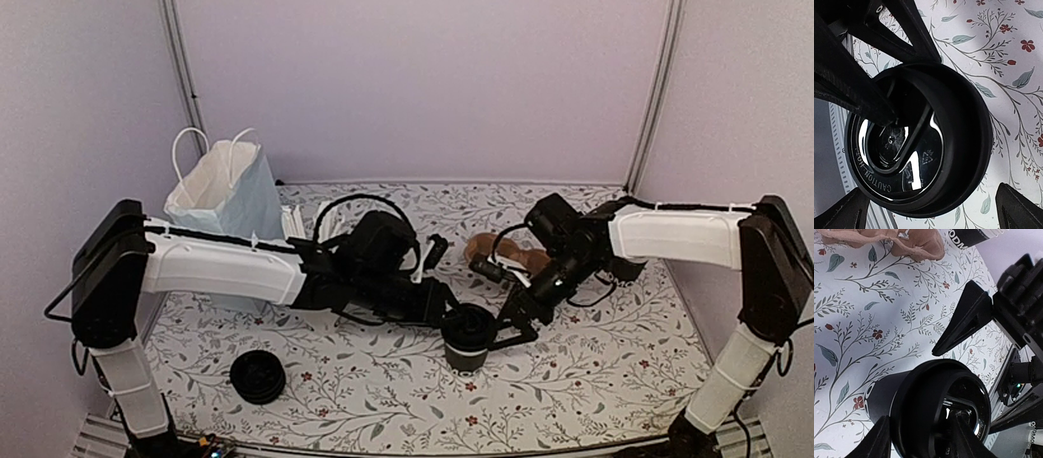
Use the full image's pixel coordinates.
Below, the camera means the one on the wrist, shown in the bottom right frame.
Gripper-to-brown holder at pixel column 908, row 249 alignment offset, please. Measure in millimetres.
left: 17; up: 116
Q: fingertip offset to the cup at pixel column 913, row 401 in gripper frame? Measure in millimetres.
left: 5; up: 15; forward: 5
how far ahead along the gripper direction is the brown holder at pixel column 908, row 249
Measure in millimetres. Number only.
175
